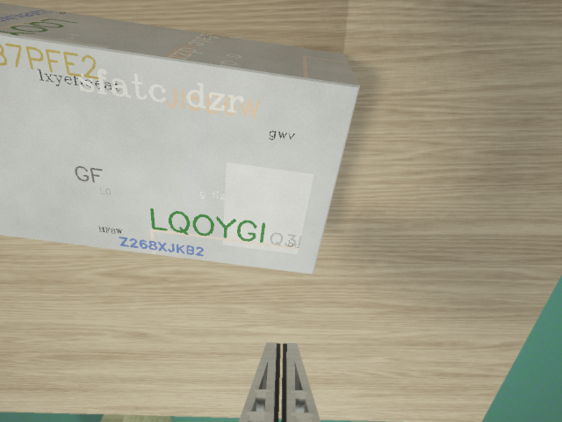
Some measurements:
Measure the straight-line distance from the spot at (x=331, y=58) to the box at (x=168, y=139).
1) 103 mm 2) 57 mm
1
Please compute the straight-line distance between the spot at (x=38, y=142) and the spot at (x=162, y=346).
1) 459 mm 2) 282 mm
2
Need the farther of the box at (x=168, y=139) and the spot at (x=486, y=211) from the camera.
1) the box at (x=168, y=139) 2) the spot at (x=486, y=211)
2
